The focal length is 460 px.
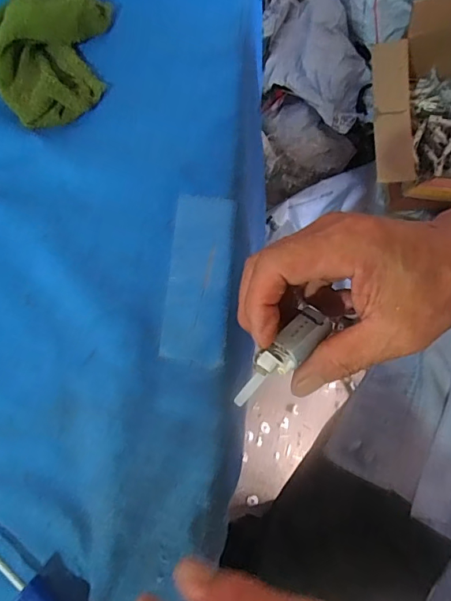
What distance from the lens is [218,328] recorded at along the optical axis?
30.0cm

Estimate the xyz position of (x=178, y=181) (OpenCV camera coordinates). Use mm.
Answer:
(-33, -84, 320)

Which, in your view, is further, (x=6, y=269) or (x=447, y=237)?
(x=6, y=269)

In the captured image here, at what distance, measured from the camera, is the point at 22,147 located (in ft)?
1.05

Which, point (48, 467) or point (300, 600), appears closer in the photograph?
point (300, 600)

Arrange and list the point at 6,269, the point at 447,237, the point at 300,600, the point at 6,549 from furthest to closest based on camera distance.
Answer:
1. the point at 6,269
2. the point at 6,549
3. the point at 447,237
4. the point at 300,600

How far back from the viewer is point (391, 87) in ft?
2.61

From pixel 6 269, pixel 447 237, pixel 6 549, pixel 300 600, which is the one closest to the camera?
pixel 300 600

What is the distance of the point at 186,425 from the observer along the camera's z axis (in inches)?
11.31

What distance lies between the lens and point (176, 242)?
0.31 meters

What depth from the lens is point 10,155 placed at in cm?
32.0

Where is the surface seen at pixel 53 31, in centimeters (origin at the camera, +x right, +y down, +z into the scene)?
(-12.5, -19.6, 32.3)

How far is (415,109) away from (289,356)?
0.88m

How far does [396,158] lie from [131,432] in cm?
70.6

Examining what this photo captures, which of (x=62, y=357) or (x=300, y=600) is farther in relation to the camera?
(x=62, y=357)

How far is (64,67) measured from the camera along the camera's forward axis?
0.33m

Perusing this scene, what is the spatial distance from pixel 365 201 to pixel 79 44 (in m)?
0.75

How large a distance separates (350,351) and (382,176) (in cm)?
64.8

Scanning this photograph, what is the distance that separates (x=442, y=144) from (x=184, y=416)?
2.749ft

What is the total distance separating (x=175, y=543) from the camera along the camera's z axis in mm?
272

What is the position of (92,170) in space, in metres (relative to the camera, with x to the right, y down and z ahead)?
(-0.094, -0.092, 0.319)

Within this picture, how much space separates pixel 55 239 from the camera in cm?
30.8

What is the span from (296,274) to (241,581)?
0.14m
